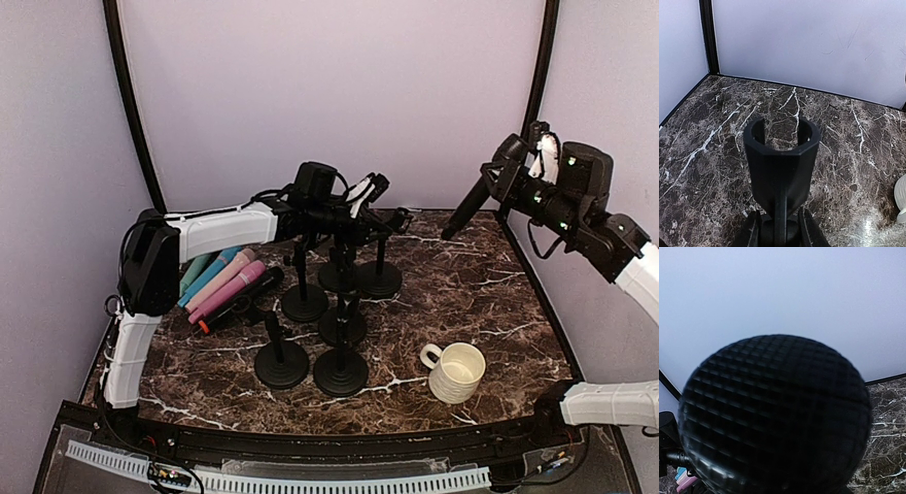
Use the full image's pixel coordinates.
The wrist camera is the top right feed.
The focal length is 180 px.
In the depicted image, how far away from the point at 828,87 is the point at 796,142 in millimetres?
297

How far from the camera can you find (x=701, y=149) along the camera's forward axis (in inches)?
13.57

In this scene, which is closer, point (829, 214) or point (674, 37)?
point (829, 214)

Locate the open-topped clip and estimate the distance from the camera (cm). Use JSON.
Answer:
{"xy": [781, 154], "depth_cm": 6.7}

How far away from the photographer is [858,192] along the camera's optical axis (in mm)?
296

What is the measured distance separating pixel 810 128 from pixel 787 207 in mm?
39

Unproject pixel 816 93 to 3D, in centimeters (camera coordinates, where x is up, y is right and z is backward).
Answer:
(8.8, 9.9, -50.8)

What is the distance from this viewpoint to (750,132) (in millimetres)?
84

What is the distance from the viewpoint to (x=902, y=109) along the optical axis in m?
0.555

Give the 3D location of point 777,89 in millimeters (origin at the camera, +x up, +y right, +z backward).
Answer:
(100, -16, -510)

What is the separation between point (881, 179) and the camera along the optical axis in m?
0.317

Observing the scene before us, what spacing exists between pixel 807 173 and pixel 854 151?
0.328 meters

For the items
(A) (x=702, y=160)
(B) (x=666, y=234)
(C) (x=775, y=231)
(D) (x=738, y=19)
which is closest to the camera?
(C) (x=775, y=231)

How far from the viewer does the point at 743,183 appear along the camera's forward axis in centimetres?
30.0

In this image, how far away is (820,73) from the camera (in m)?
0.558

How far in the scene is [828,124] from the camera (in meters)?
0.420

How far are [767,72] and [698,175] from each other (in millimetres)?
423

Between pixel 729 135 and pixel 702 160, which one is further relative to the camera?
pixel 729 135
